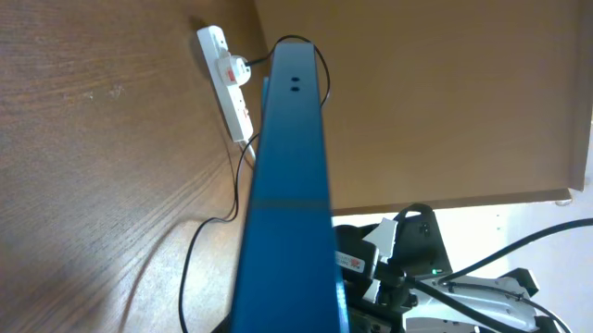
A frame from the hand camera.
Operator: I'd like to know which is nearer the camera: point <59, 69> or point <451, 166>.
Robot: point <59, 69>
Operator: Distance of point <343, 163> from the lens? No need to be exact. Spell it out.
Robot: thirty-eight inches
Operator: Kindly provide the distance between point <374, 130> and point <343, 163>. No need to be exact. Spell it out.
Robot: six inches
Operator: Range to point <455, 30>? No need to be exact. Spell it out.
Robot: thirty inches
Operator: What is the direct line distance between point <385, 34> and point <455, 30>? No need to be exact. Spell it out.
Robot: seven inches
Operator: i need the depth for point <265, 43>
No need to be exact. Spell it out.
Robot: thirty-four inches
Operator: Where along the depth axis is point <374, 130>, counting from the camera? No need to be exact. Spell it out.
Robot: thirty-five inches
